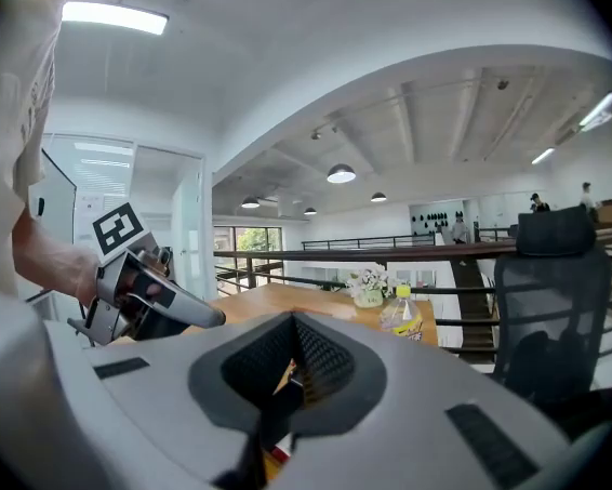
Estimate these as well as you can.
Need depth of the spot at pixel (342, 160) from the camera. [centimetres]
Approximately 447.1 cm.

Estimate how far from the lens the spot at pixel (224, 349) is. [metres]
Approximately 0.063 m.

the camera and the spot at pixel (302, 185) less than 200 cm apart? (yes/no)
No.

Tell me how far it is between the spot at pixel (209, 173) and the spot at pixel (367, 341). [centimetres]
Approximately 254.9 cm.

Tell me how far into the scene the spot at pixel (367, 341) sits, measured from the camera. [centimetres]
Approximately 7.4 cm.

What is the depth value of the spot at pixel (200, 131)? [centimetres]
Approximately 177.1 cm.

